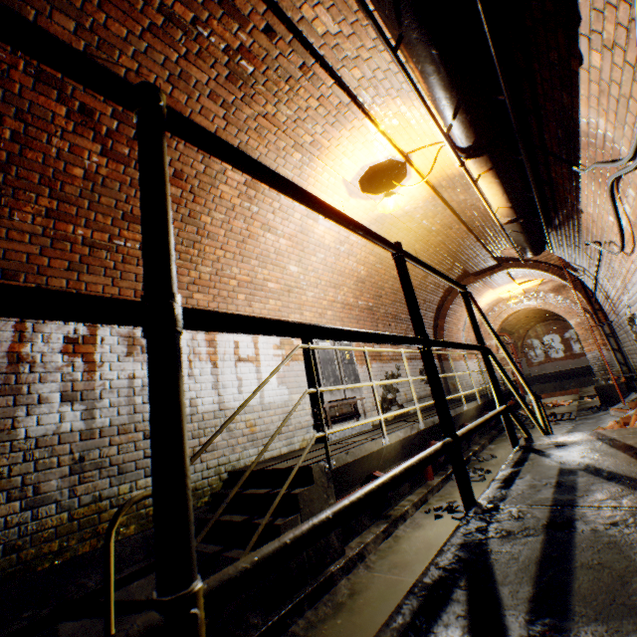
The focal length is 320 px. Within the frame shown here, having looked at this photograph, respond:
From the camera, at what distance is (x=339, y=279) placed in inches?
260

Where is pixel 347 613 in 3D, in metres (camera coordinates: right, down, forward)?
(0.22, 2.23, 2.41)

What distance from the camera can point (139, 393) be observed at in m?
3.46

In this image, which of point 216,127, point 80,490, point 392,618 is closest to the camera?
point 392,618

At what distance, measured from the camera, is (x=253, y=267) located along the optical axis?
16.2ft

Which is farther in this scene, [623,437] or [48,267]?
[48,267]

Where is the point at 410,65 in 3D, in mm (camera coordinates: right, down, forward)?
(660, -1816, 2283)

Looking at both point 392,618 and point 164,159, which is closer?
point 164,159

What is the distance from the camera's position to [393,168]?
190 inches

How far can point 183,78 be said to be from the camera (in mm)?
3121

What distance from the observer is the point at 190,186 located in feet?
12.7

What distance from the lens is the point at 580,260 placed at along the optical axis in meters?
6.82

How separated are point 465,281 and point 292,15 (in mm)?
9729

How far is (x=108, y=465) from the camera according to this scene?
306 cm

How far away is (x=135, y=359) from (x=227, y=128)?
2.82 meters

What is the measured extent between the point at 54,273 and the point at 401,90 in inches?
163

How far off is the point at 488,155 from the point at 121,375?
439 centimetres

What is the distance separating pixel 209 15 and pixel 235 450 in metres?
4.46

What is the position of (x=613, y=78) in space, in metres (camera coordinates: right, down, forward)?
(1.92, -1.57, 2.08)

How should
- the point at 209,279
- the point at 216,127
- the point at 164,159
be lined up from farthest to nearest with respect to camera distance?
the point at 209,279
the point at 216,127
the point at 164,159

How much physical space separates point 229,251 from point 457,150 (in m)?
3.09

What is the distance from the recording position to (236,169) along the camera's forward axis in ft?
13.4

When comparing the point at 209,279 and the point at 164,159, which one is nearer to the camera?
the point at 164,159
